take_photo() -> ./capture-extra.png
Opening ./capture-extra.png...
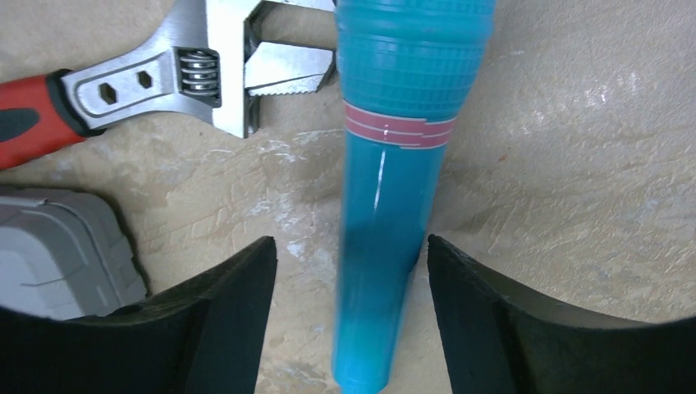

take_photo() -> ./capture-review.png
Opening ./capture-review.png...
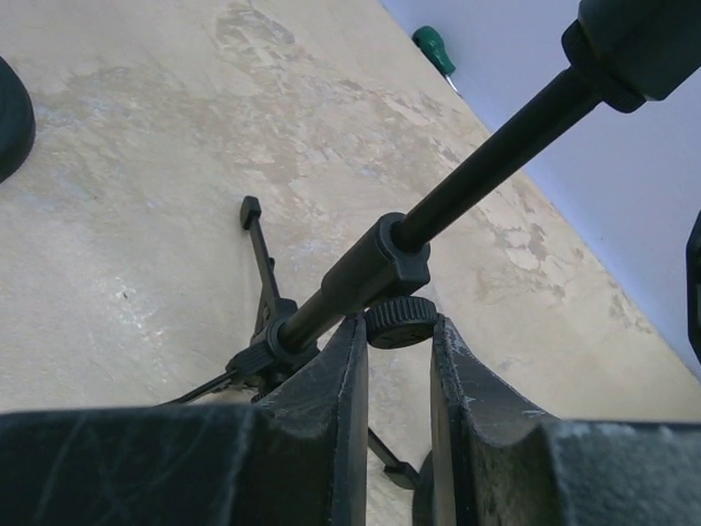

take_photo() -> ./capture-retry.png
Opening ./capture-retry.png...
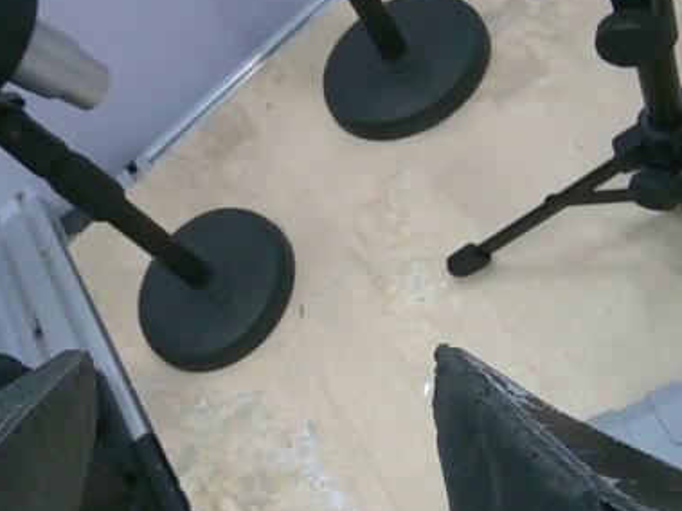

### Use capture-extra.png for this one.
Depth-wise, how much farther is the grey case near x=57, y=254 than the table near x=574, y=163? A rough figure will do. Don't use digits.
Two centimetres

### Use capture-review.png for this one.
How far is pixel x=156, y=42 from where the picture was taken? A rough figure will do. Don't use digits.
Thirty-four centimetres

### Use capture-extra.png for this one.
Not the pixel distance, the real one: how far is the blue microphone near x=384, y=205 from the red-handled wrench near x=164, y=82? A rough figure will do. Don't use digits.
Ten centimetres

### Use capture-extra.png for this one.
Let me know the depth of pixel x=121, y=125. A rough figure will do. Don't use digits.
Seventeen centimetres

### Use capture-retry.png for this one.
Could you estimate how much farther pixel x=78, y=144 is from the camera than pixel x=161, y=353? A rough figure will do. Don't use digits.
Fourteen centimetres

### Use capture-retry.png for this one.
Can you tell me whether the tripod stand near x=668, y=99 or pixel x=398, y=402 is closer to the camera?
The tripod stand near x=668, y=99

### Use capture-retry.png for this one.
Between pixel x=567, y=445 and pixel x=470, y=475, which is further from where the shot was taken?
Pixel x=470, y=475

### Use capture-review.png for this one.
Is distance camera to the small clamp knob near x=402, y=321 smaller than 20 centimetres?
Yes

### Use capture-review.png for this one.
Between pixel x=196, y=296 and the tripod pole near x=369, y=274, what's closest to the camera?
The tripod pole near x=369, y=274

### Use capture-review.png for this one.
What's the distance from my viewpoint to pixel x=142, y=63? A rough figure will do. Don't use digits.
Thirty-three centimetres

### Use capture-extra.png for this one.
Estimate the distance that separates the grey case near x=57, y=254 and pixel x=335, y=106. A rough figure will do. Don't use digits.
Fourteen centimetres

